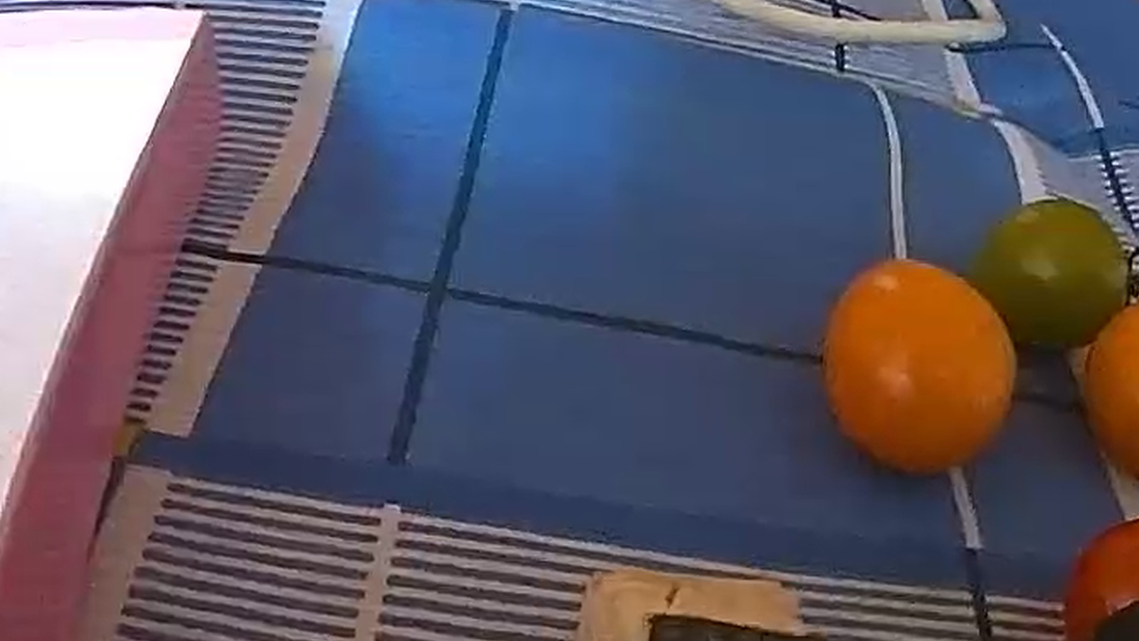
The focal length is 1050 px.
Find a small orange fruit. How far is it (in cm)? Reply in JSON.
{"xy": [918, 363], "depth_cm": 16.8}
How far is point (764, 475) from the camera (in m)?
0.173
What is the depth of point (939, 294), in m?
0.172
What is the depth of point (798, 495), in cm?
17.2
